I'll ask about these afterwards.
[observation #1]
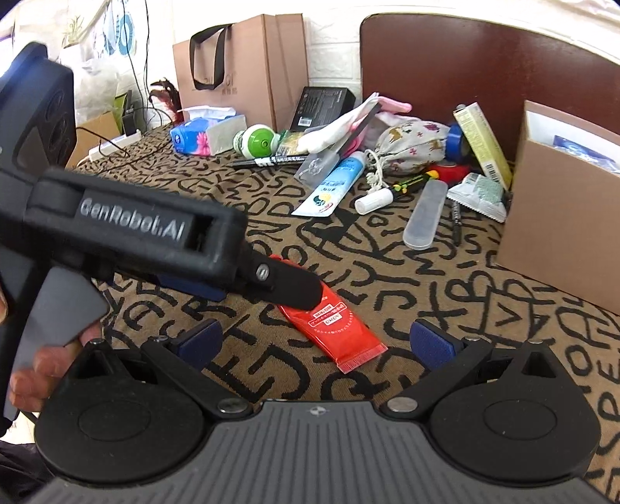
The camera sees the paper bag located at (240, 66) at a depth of forty-six centimetres.
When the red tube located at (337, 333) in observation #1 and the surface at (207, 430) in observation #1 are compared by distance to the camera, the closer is the surface at (207, 430) in observation #1.
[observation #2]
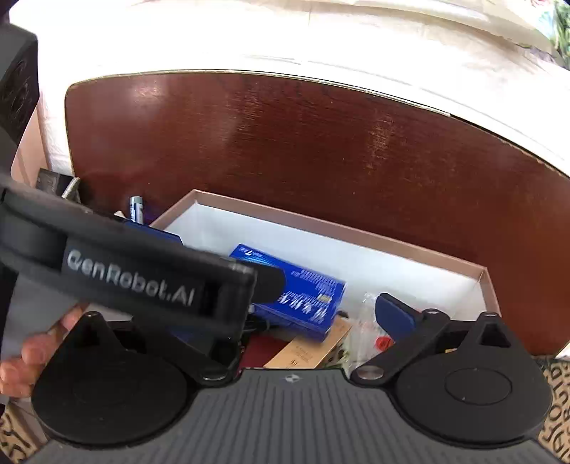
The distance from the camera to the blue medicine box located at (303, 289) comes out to twenty-four centimetres.
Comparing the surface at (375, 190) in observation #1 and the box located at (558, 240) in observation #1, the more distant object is the surface at (375, 190) in observation #1.
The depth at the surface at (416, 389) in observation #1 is six centimetres.
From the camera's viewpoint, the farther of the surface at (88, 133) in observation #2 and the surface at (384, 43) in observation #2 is the surface at (88, 133) in observation #2.
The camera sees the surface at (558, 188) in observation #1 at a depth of fifteen centimetres.
